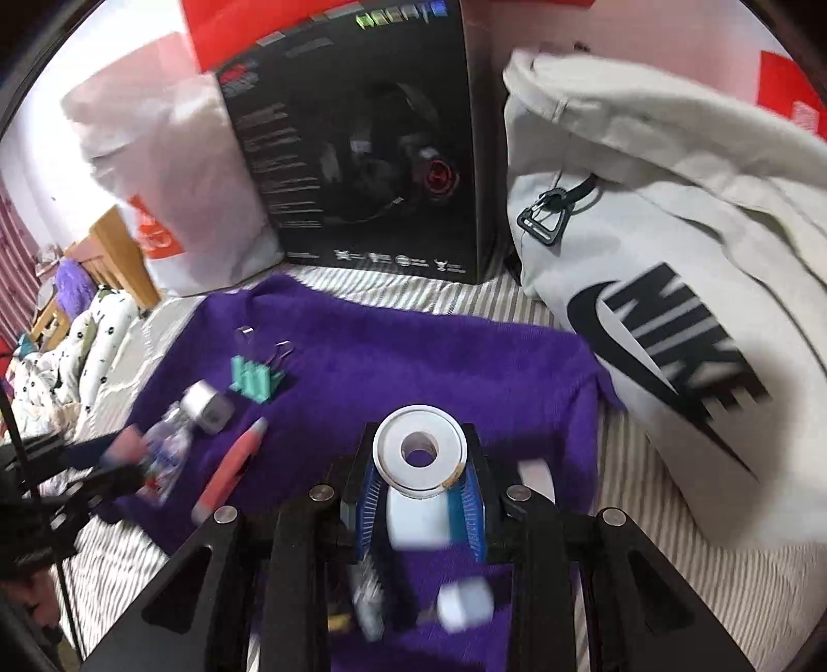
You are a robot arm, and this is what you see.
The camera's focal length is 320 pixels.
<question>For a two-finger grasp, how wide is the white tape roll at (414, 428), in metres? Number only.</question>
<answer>0.030</answer>
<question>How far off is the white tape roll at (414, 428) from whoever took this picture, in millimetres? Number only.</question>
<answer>101</answer>
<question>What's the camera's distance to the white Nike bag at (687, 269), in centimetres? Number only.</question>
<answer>10.3</answer>
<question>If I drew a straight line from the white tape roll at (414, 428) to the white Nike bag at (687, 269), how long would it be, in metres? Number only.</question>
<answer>0.138</answer>
